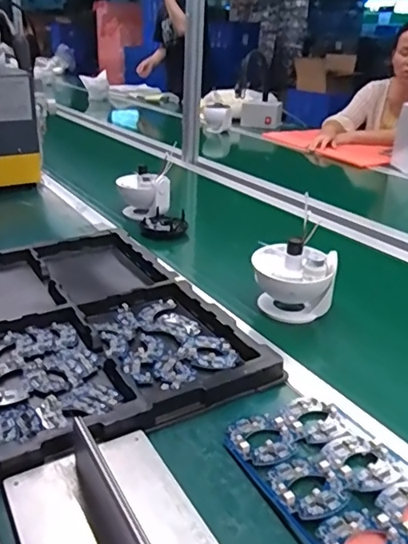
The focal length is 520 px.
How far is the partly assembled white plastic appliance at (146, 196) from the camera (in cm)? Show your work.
Edge pixels: (115, 185), (170, 185)
Real span ≈ 12.3 cm
Span in pixels = 170 - 115 = 55 px
Distance from the camera = focal length × real span / span in pixels = 520 × 12.3 / 55 = 116.3 cm
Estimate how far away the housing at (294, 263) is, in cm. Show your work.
Edge pixels: (306, 192), (306, 323)
Real span ≈ 20.1 cm
Span in pixels = 323 - 192 = 131 px
Distance from the camera = focal length × real span / span in pixels = 520 × 20.1 / 131 = 79.8 cm
